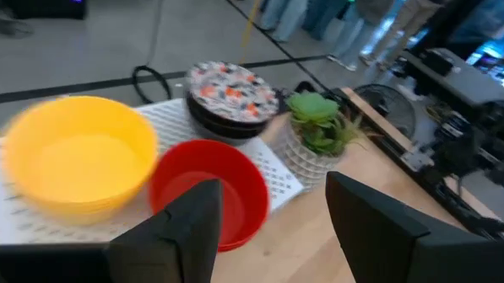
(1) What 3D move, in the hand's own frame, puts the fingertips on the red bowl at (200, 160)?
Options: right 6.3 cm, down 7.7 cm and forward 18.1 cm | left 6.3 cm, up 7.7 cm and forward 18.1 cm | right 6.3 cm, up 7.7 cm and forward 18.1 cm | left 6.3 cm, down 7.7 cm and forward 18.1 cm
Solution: left 6.3 cm, down 7.7 cm and forward 18.1 cm
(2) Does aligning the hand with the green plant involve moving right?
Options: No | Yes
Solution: Yes
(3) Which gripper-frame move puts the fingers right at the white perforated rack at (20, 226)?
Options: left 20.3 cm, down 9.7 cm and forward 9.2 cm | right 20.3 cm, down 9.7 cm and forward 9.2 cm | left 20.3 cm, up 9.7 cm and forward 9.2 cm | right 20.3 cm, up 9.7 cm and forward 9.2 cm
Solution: left 20.3 cm, down 9.7 cm and forward 9.2 cm
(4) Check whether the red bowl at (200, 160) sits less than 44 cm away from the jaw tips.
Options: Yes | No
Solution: Yes
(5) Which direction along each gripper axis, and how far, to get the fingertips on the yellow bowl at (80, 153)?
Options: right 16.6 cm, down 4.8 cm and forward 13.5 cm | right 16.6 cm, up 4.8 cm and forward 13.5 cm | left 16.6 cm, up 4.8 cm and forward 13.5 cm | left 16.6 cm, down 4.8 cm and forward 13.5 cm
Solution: left 16.6 cm, down 4.8 cm and forward 13.5 cm
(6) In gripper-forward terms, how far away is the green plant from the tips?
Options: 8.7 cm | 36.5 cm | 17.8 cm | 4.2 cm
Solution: 36.5 cm
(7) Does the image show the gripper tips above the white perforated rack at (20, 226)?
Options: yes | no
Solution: yes
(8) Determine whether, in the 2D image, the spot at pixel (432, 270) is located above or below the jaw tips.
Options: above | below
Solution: below
